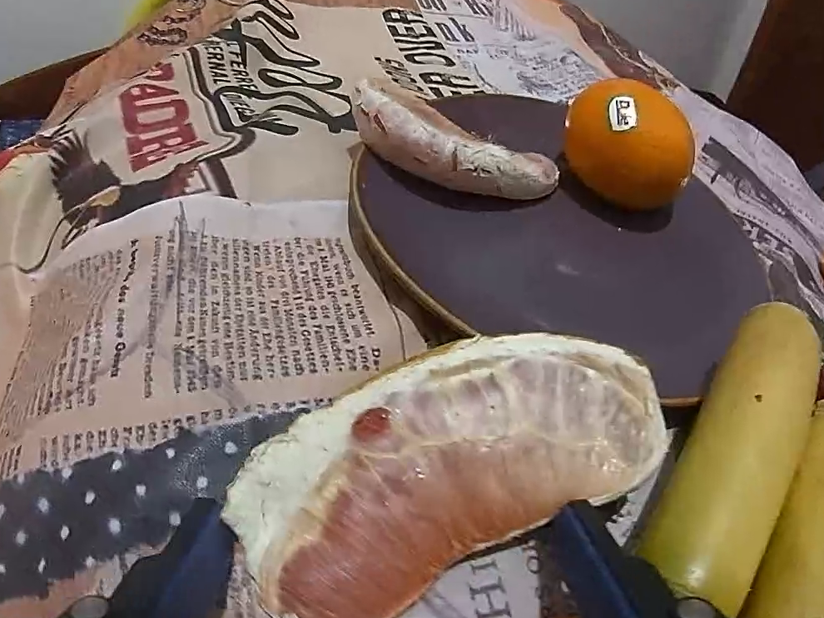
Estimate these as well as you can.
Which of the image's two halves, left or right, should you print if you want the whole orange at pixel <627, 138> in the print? right
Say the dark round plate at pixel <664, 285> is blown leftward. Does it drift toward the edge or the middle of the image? the middle
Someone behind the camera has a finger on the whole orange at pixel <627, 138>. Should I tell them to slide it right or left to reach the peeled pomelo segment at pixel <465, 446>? left
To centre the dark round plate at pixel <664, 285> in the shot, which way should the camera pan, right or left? right
